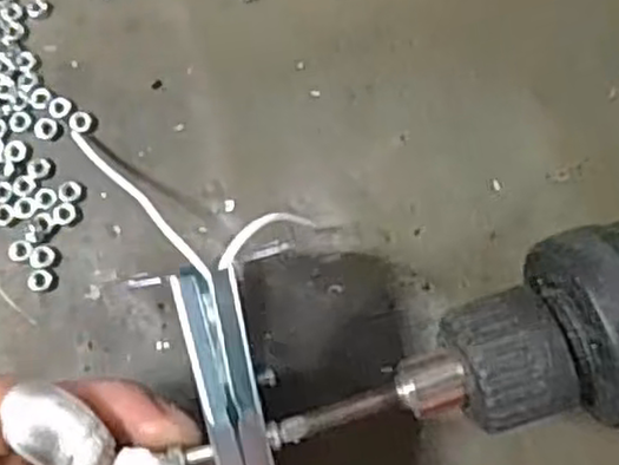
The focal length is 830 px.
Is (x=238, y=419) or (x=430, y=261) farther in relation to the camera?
(x=430, y=261)

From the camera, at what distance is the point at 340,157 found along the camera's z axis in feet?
0.868

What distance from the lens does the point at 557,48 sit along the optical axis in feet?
0.902

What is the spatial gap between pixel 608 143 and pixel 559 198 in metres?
0.025

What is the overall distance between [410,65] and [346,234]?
0.060 meters

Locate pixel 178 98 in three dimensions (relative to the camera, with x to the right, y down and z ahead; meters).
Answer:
(-0.043, -0.044, 0.266)

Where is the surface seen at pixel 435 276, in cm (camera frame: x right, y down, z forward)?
(3.8, 1.3, 25.6)

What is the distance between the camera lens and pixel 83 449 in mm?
173

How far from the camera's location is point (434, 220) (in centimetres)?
26.0

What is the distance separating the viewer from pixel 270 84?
268 millimetres

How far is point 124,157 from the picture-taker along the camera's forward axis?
261 millimetres

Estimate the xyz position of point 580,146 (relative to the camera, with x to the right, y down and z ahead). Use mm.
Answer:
(85, -27, 266)

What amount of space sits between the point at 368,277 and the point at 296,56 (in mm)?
76

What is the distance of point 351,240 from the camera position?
0.847 ft

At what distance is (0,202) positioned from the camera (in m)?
0.256

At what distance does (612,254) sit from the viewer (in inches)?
7.07

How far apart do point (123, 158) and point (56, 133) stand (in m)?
0.024

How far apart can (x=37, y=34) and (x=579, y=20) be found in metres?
0.181

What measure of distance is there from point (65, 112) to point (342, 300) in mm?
107

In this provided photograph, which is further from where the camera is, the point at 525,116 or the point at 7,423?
the point at 525,116
